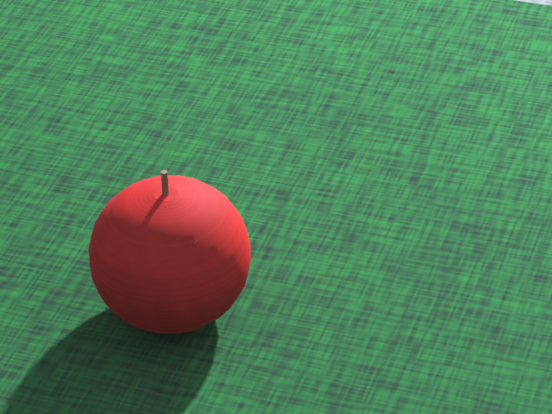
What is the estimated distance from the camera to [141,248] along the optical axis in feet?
2.477

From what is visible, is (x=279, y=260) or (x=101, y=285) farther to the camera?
(x=279, y=260)

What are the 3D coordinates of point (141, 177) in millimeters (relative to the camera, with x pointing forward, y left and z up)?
(875, 57, 13)

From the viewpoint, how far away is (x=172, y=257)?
2.471ft

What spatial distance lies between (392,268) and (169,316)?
0.105 meters

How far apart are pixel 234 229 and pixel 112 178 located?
0.121m

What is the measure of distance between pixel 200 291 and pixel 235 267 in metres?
0.017

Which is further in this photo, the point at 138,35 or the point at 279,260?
the point at 138,35

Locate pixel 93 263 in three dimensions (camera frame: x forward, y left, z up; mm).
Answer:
(772, 69, -21)

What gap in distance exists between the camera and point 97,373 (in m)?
0.772

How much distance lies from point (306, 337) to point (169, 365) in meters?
0.054

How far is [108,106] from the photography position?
92.0 centimetres

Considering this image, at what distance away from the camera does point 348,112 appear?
911mm

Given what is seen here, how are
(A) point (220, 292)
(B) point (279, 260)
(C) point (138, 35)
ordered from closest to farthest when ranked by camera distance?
(A) point (220, 292) < (B) point (279, 260) < (C) point (138, 35)

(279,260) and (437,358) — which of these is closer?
(437,358)

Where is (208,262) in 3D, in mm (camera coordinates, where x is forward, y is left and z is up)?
(757, 25, -21)

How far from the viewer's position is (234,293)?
30.44 inches

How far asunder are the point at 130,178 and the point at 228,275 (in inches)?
4.91

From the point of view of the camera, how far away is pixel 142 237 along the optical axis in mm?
755

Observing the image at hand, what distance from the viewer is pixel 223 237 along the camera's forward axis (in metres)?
0.762

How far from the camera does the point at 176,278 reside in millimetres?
754

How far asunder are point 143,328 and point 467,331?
12.4 centimetres

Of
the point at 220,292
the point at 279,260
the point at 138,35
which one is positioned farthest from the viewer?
the point at 138,35
